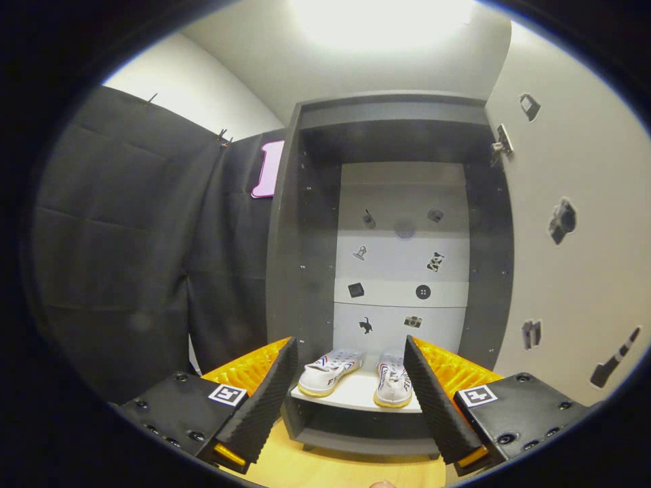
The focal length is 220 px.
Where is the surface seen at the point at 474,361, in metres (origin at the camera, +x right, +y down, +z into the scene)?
(0.286, 0.271, 0.308)

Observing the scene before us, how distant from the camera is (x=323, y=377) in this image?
0.300m

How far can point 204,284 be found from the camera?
793 mm

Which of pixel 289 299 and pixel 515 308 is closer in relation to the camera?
pixel 515 308

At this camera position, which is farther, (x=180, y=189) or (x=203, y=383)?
(x=180, y=189)

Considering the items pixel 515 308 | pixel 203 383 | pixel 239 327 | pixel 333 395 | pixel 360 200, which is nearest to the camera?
pixel 203 383

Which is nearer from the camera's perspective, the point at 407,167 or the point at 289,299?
the point at 289,299

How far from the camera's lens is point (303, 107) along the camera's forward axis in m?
0.365

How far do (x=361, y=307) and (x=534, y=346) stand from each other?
43.0 centimetres

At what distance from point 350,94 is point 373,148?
169 millimetres

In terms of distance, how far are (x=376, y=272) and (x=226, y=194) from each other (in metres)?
0.719

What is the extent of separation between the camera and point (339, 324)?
1.796 feet

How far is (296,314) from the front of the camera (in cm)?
36.2

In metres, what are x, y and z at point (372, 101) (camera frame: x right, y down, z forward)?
(0.073, -0.302, 0.321)

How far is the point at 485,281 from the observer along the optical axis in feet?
1.126

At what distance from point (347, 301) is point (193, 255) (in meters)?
0.695

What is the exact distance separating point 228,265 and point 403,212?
2.122ft

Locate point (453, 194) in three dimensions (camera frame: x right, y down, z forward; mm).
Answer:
(334, -156, 508)

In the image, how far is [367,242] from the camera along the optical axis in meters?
0.563

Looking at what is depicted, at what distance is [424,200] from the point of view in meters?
0.533

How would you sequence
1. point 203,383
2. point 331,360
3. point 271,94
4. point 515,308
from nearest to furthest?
point 203,383 < point 515,308 < point 331,360 < point 271,94

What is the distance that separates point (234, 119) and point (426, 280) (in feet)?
6.537

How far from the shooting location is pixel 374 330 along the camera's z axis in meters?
0.515
